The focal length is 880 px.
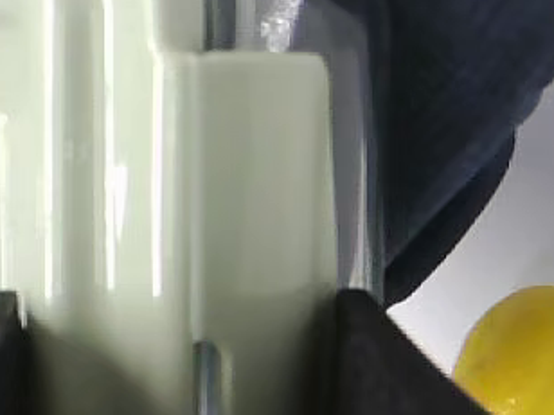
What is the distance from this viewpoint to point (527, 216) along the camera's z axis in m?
0.349

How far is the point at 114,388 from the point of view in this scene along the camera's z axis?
94mm

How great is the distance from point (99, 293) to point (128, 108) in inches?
0.80

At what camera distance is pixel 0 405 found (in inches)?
3.64

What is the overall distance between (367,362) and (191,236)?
2.4 cm

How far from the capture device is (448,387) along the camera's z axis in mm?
94

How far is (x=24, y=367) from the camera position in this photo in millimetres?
103

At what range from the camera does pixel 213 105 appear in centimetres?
8.9

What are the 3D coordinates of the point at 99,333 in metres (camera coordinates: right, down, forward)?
(-0.019, 0.014, 0.094)

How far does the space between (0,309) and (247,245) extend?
1.32 inches

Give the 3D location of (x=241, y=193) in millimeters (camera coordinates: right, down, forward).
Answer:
(-4, -2, 92)

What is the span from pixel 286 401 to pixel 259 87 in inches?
1.40

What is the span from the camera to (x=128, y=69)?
0.089 meters

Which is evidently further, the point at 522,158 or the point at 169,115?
the point at 522,158

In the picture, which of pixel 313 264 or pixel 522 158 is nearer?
pixel 313 264

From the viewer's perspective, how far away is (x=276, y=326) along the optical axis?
0.321ft

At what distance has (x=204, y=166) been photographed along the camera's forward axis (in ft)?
0.292

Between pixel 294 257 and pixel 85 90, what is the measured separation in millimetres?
29

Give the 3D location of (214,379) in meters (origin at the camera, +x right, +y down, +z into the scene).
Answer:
(-0.007, 0.018, 0.093)
